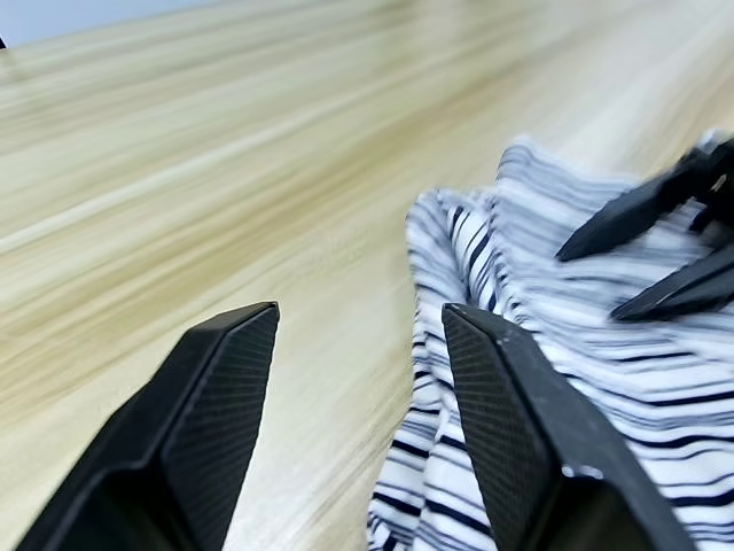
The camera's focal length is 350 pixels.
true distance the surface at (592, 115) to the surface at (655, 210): 7.8 inches.
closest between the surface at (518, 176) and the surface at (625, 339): The surface at (625, 339).
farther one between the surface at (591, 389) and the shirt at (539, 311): The shirt at (539, 311).
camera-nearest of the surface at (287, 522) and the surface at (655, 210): The surface at (287, 522).
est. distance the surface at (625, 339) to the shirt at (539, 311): 1.6 inches.
